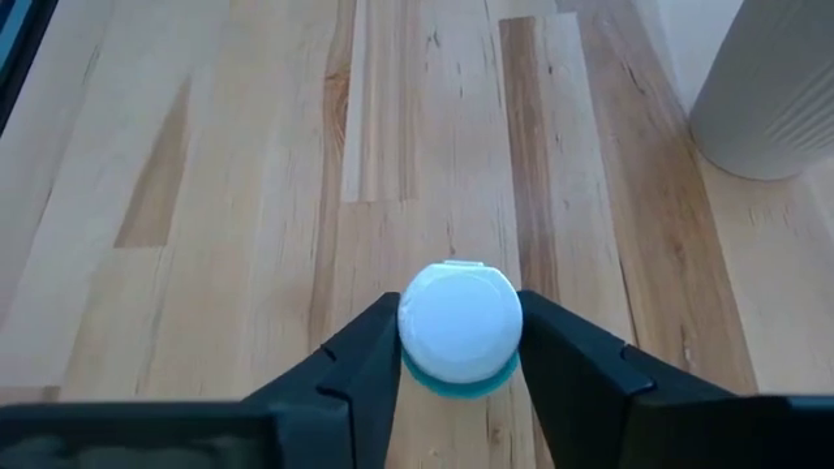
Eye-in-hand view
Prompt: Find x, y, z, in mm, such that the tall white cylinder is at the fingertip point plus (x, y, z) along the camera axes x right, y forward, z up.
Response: (119, 50, 65)

